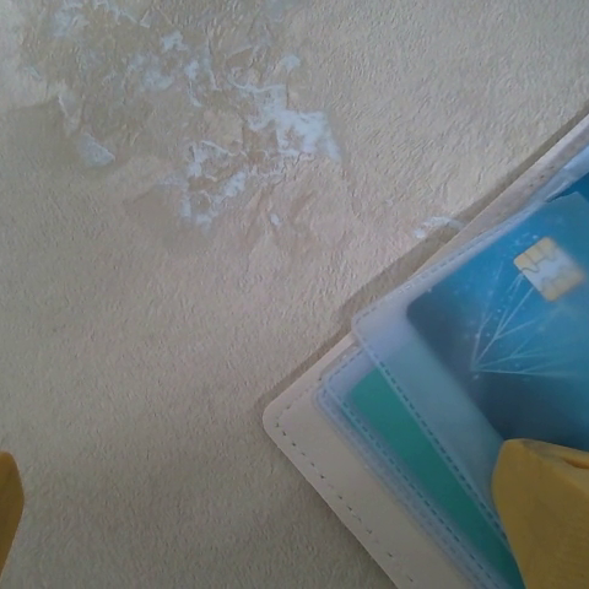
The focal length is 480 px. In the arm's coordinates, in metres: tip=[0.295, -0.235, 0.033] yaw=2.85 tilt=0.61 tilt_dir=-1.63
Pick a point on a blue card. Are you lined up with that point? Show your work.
Blue card: pixel (547, 325)
Where the gripper would land if it went straight down: (263, 449)
Offset right in the image ~ 0.059 m
Offset up in the image ~ 0.028 m
Image right, in the arm's axes = (cos(yaw), sin(yaw)) = (cos(2.85), sin(2.85)) = (-0.958, 0.287)
Image up, in the arm's axes = (-sin(yaw), cos(yaw)) = (-0.287, -0.958)
Move = offset right * image right + offset up * image up = 0.059 * (-0.958, 0.287) + 0.028 * (-0.287, -0.958) = (-0.065, -0.010) m
Goal = tip + move = (0.295, -0.235) + (-0.065, -0.010) = (0.230, -0.245) m
Length of the move = sqrt((-0.065)**2 + (-0.010)**2) = 0.066 m
Lined up (within 0.02 m)? 0.066 >= 0.02, so no
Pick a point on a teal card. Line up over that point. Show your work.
Teal card: pixel (412, 460)
Where the gripper would land if it went straight down: (263, 449)
Offset right in the image ~ 0.033 m
Offset up in the image ~ 0.001 m
Image right, in the arm's axes = (cos(yaw), sin(yaw)) = (cos(2.85), sin(2.85)) = (-0.958, 0.287)
Image up, in the arm's axes = (-sin(yaw), cos(yaw)) = (-0.287, -0.958)
Move = offset right * image right + offset up * image up = 0.033 * (-0.958, 0.287) + 0.001 * (-0.287, -0.958) = (-0.032, 0.009) m
Goal = tip + move = (0.295, -0.235) + (-0.032, 0.009) = (0.263, -0.226) m
Length of the move = sqrt((-0.032)**2 + 0.009**2) = 0.033 m
Lined up before the move (within 0.02 m)? 0.033 >= 0.02, so no
